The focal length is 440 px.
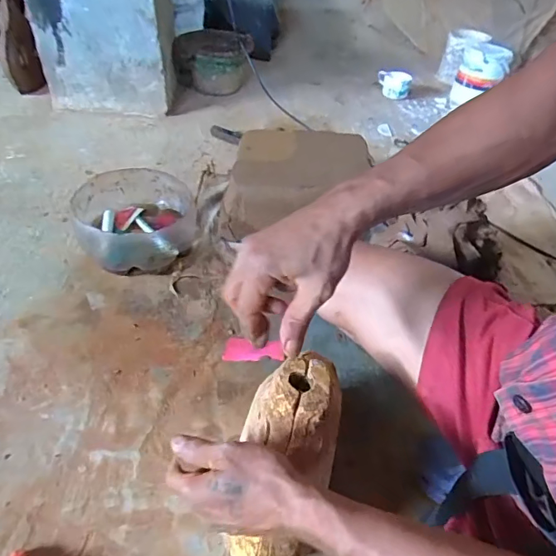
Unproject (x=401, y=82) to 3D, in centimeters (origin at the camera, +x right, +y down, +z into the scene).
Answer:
(46.5, -73.6, 165.9)

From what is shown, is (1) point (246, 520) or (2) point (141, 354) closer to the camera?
(1) point (246, 520)

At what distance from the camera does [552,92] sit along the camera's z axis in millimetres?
350

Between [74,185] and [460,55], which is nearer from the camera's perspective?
[74,185]

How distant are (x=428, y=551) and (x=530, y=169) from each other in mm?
318

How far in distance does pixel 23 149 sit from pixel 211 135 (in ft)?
1.69

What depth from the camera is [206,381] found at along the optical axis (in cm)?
75.5

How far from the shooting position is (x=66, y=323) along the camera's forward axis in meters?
0.81

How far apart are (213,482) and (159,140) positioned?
111.4 centimetres

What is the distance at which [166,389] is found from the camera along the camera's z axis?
73.2 cm

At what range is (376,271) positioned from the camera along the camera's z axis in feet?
1.92

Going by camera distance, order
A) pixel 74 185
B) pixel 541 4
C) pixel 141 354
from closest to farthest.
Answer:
pixel 141 354 < pixel 74 185 < pixel 541 4

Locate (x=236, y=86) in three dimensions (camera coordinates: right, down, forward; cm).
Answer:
(-14.6, -67.5, 155.4)

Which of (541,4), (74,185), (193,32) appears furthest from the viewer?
(541,4)

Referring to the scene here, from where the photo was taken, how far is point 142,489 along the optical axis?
62.1cm

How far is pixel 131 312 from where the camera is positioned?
83.8cm

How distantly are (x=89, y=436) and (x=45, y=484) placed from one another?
82mm

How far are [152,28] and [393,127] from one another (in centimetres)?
80.4

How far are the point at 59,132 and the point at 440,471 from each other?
4.269 feet

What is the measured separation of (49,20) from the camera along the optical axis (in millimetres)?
1232

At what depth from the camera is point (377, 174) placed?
0.38 m

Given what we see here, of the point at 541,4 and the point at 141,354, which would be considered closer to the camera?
the point at 141,354

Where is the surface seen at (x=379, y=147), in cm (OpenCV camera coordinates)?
(31.5, -40.7, 137.3)
